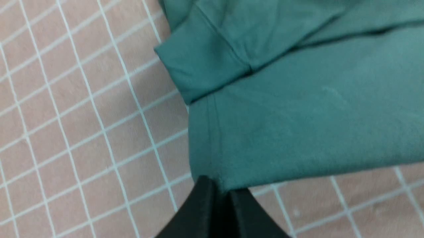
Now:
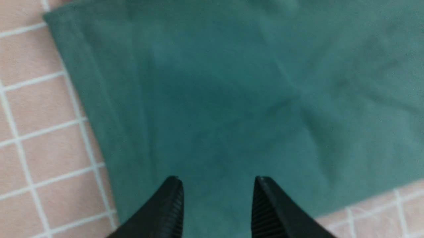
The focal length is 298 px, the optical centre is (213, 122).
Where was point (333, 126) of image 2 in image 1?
out of view
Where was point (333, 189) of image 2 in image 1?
out of view
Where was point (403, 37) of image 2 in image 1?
out of view
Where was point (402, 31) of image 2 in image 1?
out of view
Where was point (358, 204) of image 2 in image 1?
out of view
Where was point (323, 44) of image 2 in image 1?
out of view
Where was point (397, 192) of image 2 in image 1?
out of view
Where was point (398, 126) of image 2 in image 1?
out of view
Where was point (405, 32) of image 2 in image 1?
out of view
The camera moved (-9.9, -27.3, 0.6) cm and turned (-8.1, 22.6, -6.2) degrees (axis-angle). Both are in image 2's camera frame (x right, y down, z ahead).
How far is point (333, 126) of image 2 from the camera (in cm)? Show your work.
Match in image 1: out of view, so can't triangulate
Depth by eye ≈ 25.1 cm
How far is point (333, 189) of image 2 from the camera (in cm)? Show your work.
Match in image 1: out of view, so can't triangulate
Depth by eye ≈ 25.9 cm
